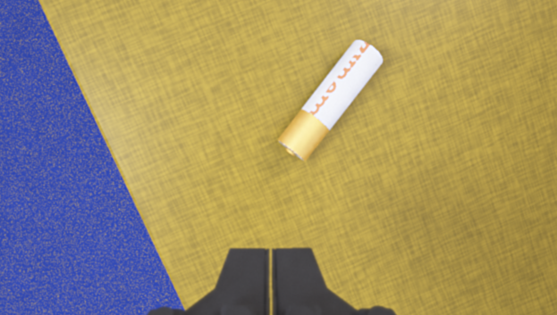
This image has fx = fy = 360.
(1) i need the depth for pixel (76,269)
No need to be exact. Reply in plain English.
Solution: The camera is 97 centimetres from pixel (76,269).
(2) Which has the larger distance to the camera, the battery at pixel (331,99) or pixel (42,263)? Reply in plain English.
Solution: Pixel (42,263) lies farther out.
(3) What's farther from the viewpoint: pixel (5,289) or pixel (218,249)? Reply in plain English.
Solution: Pixel (5,289) is more distant.
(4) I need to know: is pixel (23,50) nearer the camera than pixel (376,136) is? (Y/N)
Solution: N
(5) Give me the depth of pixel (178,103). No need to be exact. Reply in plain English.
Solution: I'd estimate 19 centimetres.
